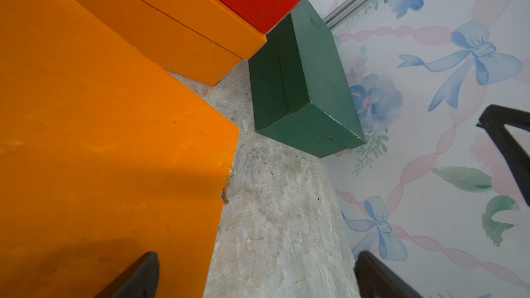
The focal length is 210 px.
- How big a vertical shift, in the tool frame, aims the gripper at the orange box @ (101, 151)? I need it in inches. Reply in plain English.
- A correction of 1.5 inches up.
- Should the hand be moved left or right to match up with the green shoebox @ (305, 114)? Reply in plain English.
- Right, that's it.
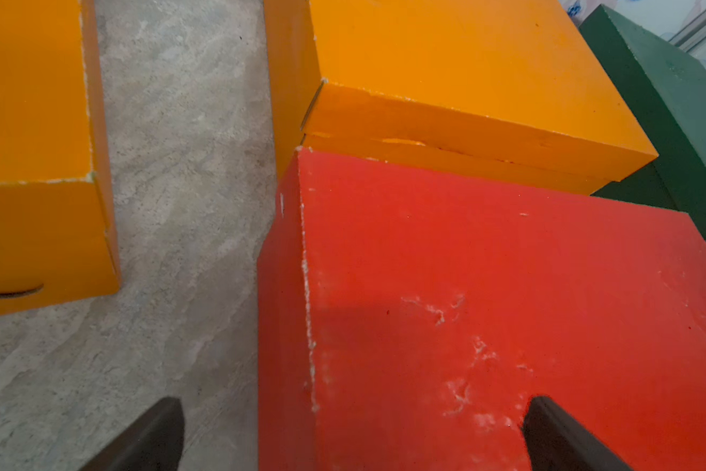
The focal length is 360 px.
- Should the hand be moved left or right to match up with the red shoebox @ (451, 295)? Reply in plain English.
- Right, that's it.
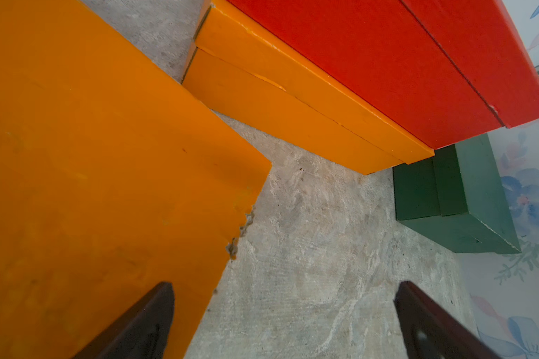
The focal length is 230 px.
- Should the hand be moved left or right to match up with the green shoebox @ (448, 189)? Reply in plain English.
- Right, that's it.
